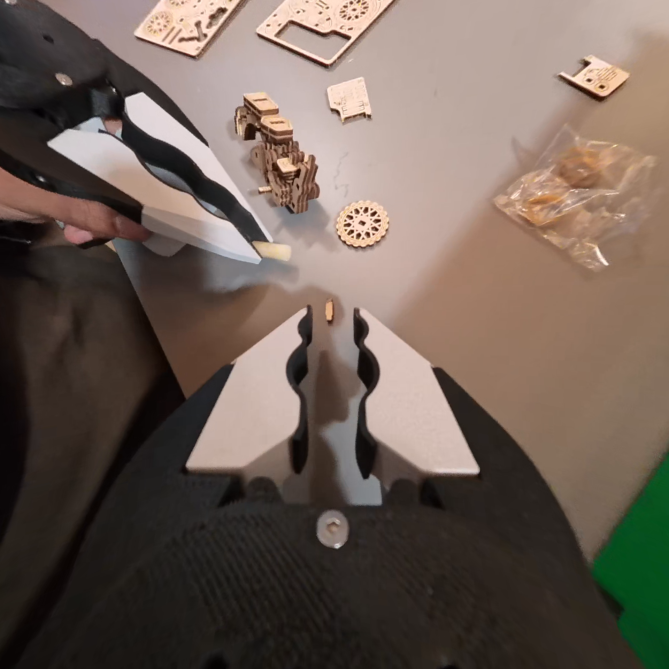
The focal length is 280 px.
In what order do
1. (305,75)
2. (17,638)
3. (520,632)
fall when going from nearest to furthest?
(520,632), (17,638), (305,75)

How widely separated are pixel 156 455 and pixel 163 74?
0.35 m

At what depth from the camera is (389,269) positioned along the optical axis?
0.17 metres

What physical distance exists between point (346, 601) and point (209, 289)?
7.44 inches

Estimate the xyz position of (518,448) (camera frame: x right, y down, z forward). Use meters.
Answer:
(0.045, 0.028, 0.068)

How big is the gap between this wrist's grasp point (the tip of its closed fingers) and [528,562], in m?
0.12

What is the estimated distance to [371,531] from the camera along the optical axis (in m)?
0.05

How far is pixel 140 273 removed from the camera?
0.21 m

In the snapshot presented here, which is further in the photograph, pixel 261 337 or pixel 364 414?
pixel 261 337

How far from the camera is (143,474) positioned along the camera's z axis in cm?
6.2

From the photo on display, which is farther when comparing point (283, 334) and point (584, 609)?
point (283, 334)

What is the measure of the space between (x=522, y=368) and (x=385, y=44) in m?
0.26

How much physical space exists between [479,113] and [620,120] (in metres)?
0.08

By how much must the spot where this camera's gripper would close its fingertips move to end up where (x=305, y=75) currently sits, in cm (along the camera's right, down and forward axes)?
(-2.4, -19.5, 7.4)

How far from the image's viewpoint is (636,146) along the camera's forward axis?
164 millimetres

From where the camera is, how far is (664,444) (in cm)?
12.8

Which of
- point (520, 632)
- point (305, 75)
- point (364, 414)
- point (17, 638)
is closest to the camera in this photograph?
point (520, 632)

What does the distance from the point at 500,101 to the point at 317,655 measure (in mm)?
275

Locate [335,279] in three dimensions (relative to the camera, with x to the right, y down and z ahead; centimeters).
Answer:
(0.1, -3.5, 17.9)

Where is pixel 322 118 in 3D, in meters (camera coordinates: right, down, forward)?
(-0.009, -0.163, 0.213)

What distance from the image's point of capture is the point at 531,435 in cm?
13.9

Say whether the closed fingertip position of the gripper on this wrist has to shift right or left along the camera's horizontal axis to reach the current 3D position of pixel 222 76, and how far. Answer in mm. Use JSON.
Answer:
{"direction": "left", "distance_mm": 98}

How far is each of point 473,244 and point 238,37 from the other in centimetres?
28.5

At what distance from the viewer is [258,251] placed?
0.18m

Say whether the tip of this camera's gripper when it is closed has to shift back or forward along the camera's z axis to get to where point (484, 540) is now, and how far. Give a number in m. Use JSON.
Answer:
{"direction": "back", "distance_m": 0.104}

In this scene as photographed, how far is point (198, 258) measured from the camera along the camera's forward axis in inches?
7.92

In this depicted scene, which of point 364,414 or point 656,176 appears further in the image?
point 656,176
